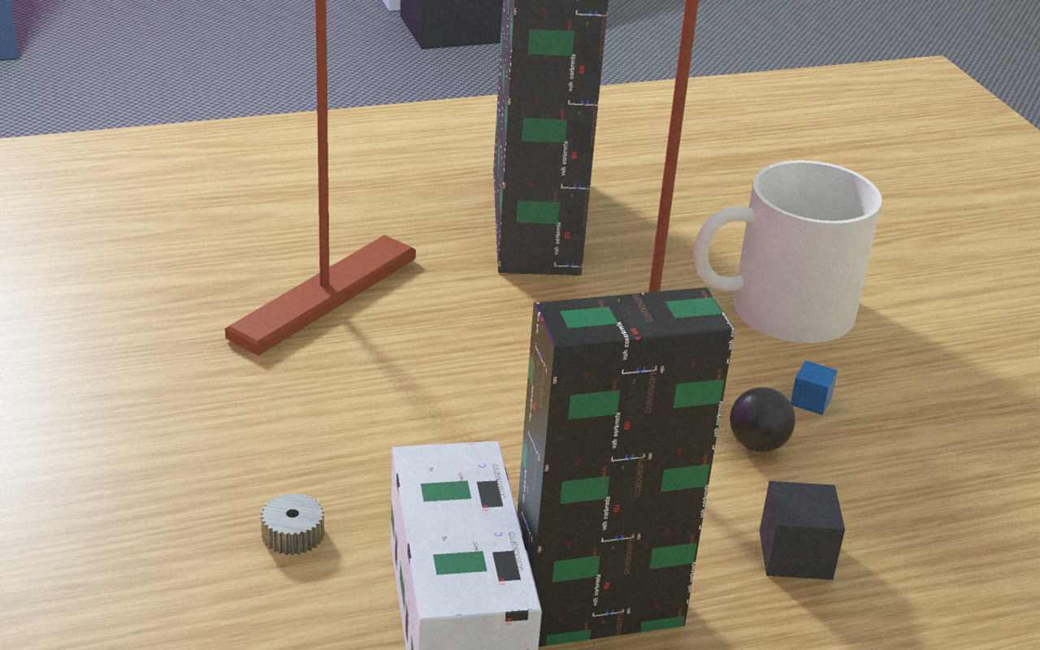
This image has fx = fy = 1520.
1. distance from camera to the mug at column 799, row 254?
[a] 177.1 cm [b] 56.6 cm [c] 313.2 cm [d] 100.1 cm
d
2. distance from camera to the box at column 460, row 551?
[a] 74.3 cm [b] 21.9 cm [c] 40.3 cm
a
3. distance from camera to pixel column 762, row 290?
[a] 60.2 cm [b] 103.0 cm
b
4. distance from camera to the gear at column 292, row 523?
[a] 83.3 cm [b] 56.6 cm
a
